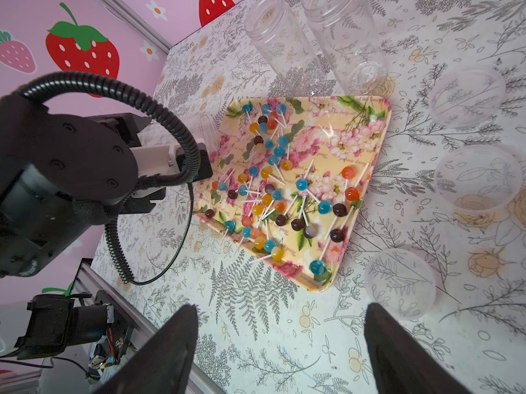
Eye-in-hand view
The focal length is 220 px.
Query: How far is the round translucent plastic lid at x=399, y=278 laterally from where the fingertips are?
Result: About 11 cm to the right, I think.
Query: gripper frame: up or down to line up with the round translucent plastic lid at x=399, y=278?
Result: It's down.
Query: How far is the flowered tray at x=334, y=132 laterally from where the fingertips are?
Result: About 7 cm to the right, I think.
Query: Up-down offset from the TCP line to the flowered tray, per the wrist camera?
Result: 3 cm up.
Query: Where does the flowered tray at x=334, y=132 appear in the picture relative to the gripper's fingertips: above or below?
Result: The flowered tray at x=334, y=132 appears above the gripper's fingertips in the picture.
